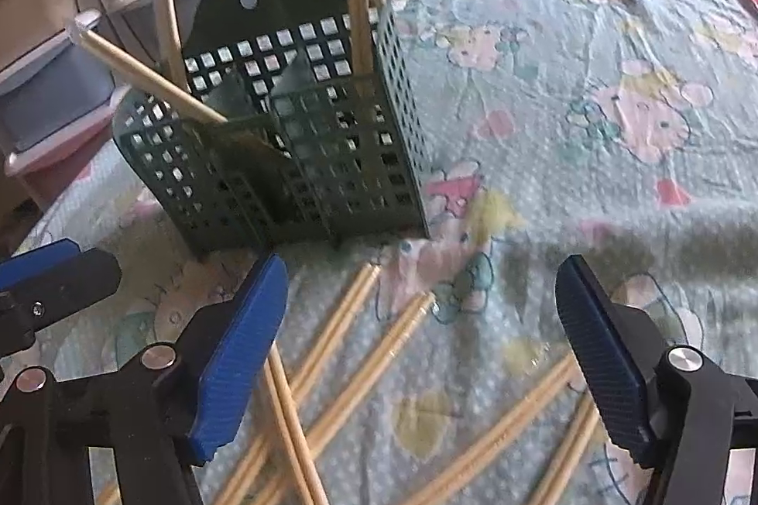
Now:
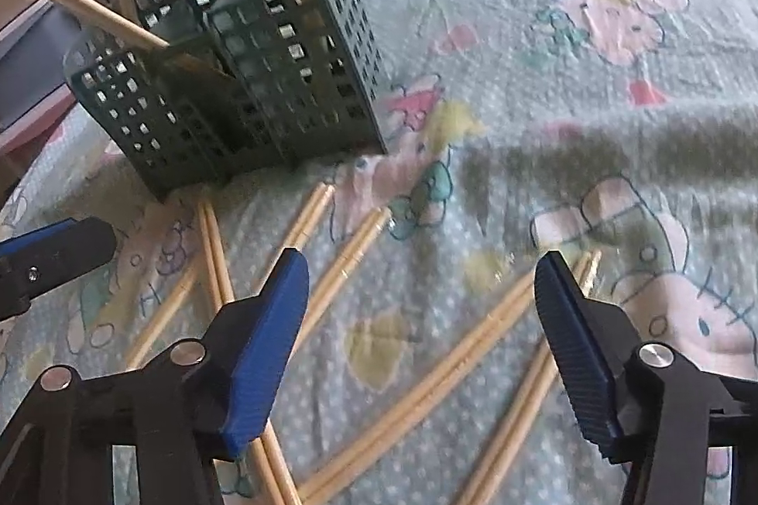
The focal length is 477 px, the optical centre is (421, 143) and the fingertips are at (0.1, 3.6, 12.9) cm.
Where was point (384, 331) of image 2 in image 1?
[429, 408]
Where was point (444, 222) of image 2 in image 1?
[486, 310]
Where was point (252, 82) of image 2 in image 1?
[306, 164]
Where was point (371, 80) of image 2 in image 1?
[418, 168]
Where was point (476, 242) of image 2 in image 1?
[515, 330]
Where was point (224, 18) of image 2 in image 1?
[285, 104]
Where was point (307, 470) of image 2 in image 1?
out of view
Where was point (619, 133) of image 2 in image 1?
[648, 235]
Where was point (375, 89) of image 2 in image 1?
[421, 176]
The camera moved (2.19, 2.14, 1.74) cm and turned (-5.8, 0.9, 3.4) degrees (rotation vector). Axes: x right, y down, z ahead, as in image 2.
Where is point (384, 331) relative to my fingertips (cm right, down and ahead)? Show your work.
In image 1: (429, 408)
Lens distortion: too large to triangulate
Depth by eye ≈ 18.2 cm
Right of the camera ≈ -1.5 cm
Down from the camera ≈ 7.6 cm
From the fingertips = (right, down, depth) − fingertips = (-1.5, 7.6, 18.2) − (0.1, 3.6, 12.9) = (-1.6, 4.0, 5.3) cm
Between the fingers? no
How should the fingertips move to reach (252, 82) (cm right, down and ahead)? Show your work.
In image 1: (306, 164)
Lens distortion: too large to triangulate
Depth by eye ≈ 23.5 cm
Right of the camera ≈ -8.8 cm
Down from the camera ≈ -3.2 cm
From the fingertips = (right, down, depth) − fingertips = (-8.8, -3.2, 23.5) − (0.1, 3.6, 12.9) = (-8.9, -6.8, 10.6) cm
Between the fingers? no
